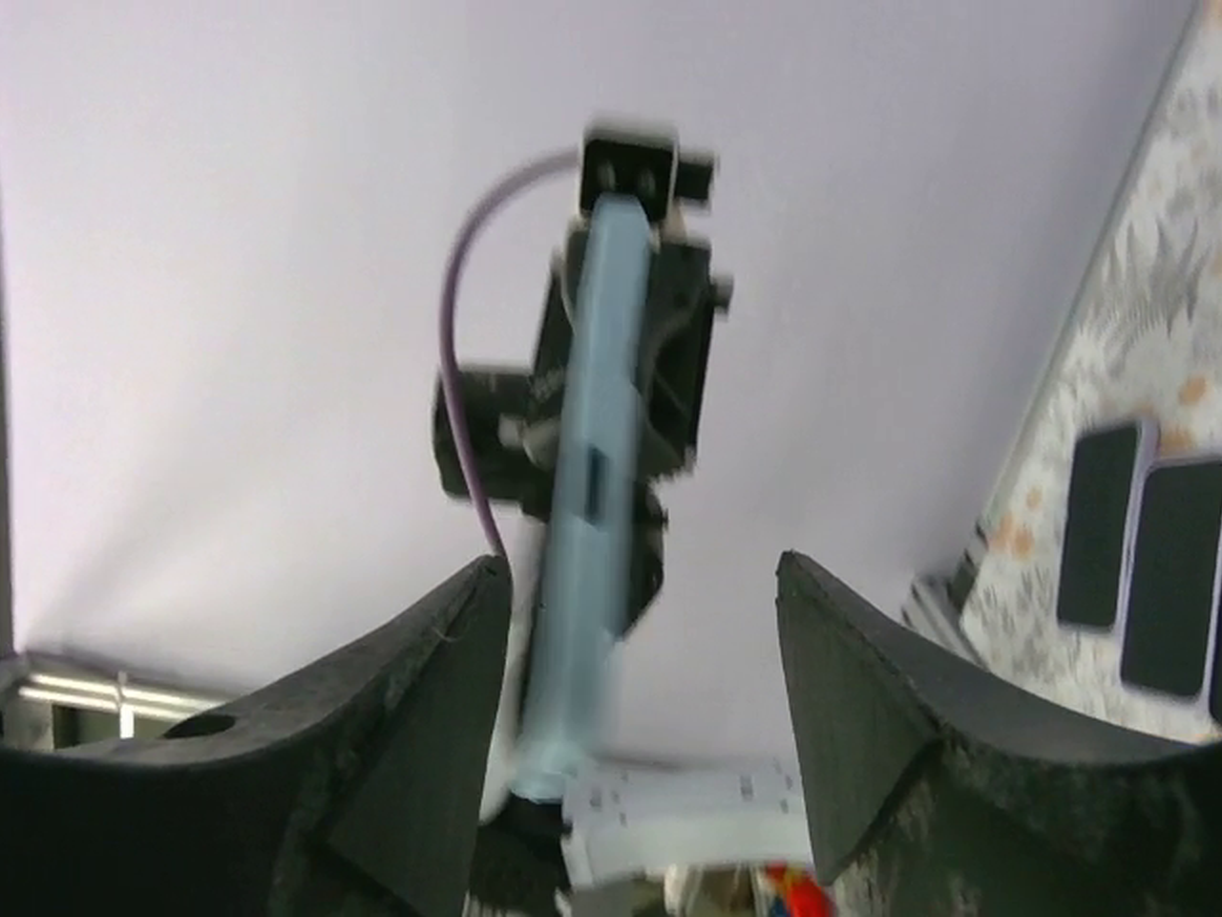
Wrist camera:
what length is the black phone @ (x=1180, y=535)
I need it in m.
~0.143m
